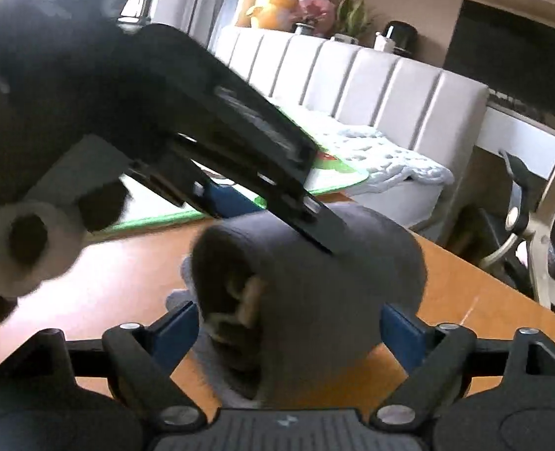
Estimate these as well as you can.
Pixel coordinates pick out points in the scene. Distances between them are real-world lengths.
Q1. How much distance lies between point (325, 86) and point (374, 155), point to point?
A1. Around 67 centimeters

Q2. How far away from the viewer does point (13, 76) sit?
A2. Around 10 centimeters

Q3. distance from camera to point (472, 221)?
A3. Around 150 centimeters

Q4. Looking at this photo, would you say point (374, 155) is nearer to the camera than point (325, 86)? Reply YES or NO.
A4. YES

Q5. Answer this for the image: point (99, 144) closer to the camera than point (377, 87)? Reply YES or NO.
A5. YES

